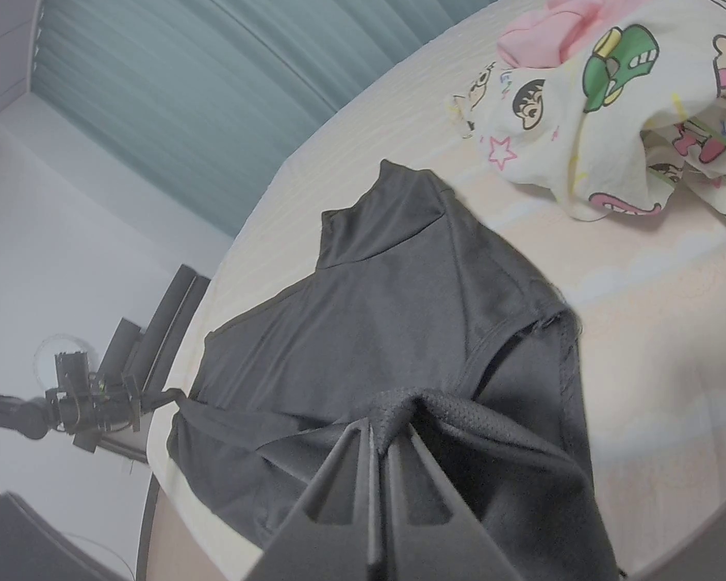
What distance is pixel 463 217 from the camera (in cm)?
17.8

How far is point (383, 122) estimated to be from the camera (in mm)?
495

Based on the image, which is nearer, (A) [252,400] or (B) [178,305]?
(A) [252,400]

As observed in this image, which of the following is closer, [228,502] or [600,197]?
[600,197]

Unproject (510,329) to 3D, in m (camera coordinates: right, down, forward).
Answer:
(0.074, 0.020, 0.123)

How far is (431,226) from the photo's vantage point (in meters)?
0.21

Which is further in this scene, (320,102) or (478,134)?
(320,102)

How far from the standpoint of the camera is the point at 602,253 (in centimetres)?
11.5

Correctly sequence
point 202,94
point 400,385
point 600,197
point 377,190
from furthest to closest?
point 202,94, point 377,190, point 400,385, point 600,197

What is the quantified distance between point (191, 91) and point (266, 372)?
1969mm

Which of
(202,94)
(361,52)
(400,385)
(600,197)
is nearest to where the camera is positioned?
(600,197)

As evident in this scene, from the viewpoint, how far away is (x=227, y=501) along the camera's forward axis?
8.32 inches

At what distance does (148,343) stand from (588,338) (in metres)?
2.39

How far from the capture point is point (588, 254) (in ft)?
0.40

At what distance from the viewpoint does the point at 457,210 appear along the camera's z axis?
18.3 cm

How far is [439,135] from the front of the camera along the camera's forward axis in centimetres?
30.2

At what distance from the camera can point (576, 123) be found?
3.50 inches

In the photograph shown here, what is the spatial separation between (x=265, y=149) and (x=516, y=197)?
1.90 m

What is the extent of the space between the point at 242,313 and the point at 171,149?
2.10 metres

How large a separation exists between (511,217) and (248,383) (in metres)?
0.32

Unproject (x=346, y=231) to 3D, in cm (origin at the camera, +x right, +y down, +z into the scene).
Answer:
(-2.0, -7.1, 31.4)

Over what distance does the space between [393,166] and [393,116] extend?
26.3 cm

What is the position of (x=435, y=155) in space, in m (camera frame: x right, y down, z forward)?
(0.084, -0.157, 0.284)
